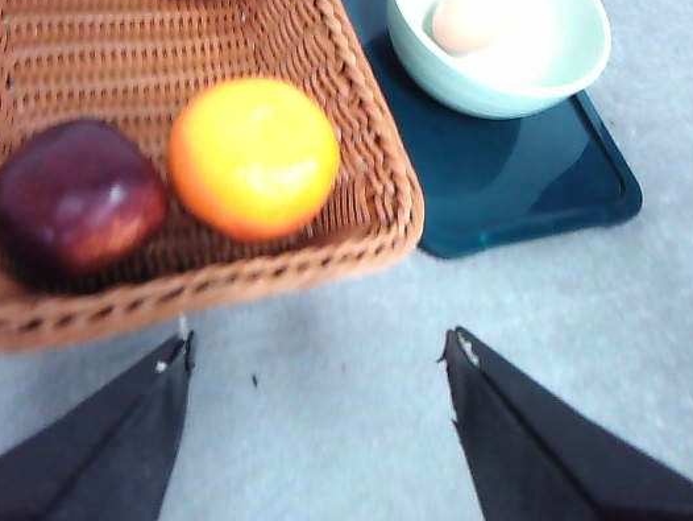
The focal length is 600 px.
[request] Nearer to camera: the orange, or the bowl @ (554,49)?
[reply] The orange.
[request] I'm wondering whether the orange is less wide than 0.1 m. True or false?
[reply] True.
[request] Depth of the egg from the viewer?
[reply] 0.390 m.
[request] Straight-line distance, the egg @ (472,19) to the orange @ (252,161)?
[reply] 0.218 m.
